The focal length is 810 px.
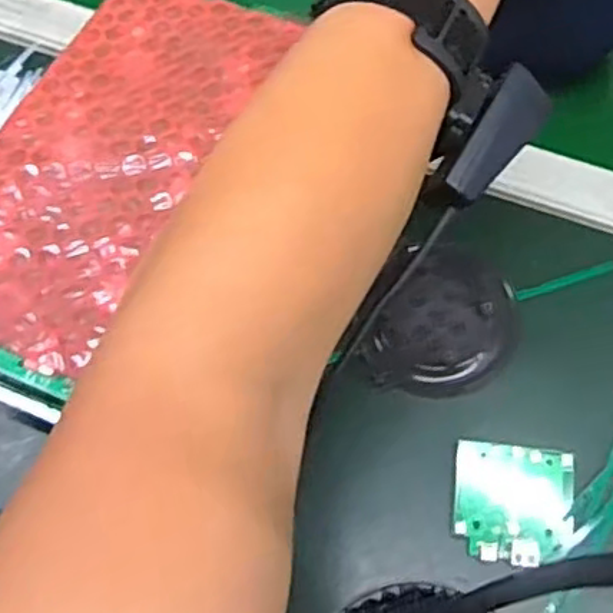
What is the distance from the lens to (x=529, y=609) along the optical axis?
0.383 m

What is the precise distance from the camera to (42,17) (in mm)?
555

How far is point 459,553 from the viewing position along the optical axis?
1.328 ft

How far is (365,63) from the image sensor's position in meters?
0.276

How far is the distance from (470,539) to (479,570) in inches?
0.57

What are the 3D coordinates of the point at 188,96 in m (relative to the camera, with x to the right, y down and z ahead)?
(-0.054, -0.101, 0.386)

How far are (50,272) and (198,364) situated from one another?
0.490 ft

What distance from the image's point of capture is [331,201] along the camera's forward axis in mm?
268

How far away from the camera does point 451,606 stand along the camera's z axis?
1.268 feet

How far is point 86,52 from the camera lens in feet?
1.328

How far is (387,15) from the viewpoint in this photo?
29.7 centimetres

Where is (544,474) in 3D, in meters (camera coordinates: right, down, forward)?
(0.123, 0.084, 0.410)

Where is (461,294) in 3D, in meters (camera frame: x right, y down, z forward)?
(0.091, -0.008, 0.459)

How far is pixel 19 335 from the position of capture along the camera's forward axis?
0.350 meters
